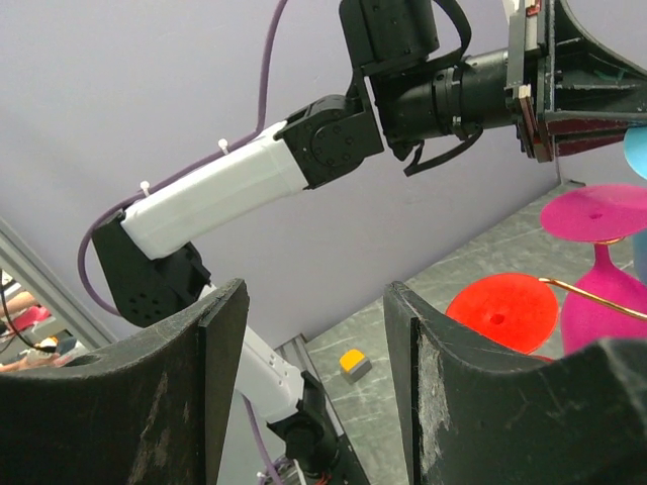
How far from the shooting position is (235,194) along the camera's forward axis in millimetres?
358

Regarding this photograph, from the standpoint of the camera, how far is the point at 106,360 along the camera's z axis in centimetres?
7.6

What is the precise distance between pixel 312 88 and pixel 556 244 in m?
0.551

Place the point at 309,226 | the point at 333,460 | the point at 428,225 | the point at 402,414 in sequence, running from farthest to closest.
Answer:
the point at 428,225 > the point at 309,226 > the point at 333,460 > the point at 402,414

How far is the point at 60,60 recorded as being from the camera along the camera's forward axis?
0.576 metres

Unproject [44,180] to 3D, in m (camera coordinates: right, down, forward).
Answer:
(-0.451, -0.094, 0.620)

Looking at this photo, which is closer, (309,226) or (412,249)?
(309,226)

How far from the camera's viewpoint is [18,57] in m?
0.561

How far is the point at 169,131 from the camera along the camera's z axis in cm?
65.3

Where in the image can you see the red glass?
(502,312)

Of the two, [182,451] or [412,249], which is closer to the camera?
[182,451]

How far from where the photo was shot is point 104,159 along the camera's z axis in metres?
0.637

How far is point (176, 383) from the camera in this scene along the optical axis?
80 millimetres

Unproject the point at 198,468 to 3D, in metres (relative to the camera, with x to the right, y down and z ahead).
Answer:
(-0.032, 0.055, 0.095)

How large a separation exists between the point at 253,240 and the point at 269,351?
29.2 cm

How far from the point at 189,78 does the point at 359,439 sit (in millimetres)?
628

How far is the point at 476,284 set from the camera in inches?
11.54

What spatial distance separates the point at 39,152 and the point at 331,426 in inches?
23.92
